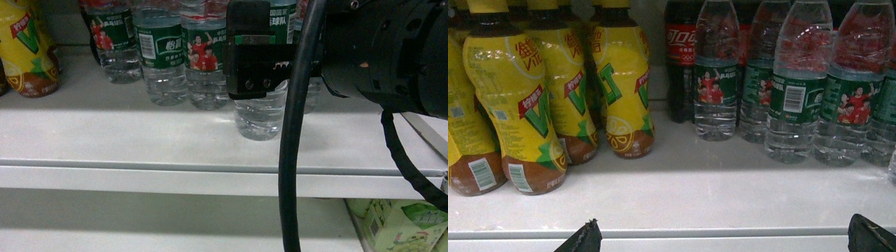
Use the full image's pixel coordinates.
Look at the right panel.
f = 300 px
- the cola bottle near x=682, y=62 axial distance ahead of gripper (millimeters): 407
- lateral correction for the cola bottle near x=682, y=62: left
